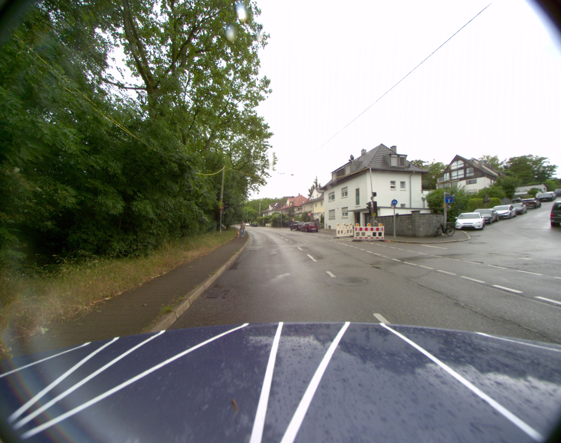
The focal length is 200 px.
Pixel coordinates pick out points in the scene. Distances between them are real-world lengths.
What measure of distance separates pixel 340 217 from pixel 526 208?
25132mm

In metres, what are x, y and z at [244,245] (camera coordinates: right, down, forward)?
(-2.52, 1.46, 13.28)

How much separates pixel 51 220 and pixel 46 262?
2.27 metres

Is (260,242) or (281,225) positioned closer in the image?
(260,242)

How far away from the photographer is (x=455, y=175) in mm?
52273

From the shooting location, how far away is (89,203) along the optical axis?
15.1ft

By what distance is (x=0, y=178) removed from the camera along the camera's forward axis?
301cm

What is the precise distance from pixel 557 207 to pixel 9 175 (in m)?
32.5

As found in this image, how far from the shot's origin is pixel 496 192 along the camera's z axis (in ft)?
105

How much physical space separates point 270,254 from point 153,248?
5224 millimetres

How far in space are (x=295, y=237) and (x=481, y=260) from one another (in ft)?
46.3

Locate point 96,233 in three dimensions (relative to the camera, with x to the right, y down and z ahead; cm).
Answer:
(-553, 30, 588)

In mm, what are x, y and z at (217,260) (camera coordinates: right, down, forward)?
(-2712, 1533, 8284)

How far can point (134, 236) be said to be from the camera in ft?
22.1

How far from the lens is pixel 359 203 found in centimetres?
2577

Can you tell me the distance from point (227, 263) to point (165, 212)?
2.78m

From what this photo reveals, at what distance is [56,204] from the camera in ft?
12.2

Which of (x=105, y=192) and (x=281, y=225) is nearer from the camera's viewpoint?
(x=105, y=192)

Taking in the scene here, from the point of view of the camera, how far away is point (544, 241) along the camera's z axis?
36.5 feet

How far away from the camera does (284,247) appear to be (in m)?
13.0

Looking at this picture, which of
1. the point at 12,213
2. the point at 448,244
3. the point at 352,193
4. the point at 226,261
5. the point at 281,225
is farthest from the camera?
the point at 281,225

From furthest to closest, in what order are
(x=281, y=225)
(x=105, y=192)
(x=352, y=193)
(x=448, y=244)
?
(x=281, y=225), (x=352, y=193), (x=448, y=244), (x=105, y=192)
